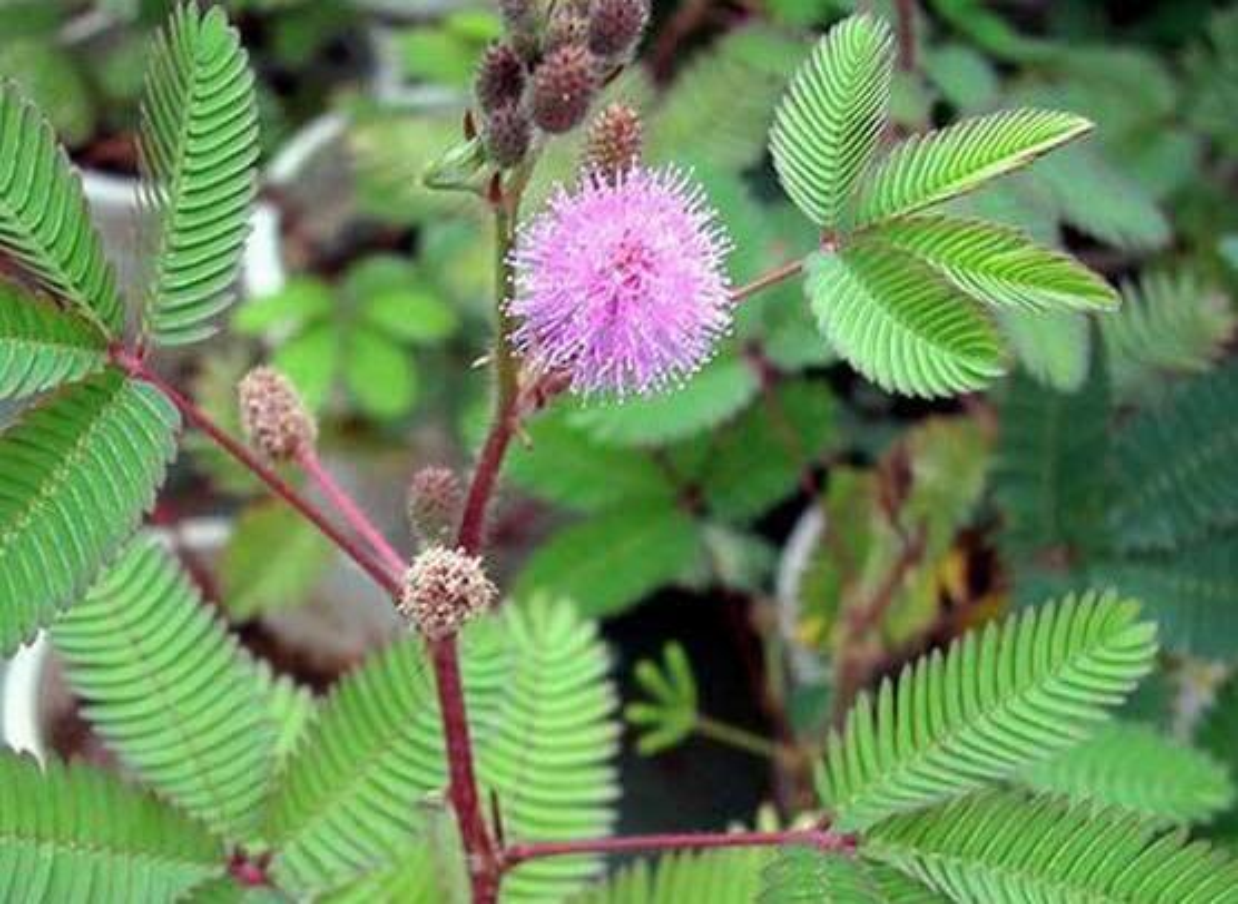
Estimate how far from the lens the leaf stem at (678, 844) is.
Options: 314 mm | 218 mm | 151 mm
314 mm
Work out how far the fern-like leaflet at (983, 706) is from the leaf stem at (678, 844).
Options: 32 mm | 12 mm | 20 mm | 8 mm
32 mm
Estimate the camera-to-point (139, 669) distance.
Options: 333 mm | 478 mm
333 mm
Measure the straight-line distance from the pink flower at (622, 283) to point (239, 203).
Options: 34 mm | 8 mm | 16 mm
34 mm
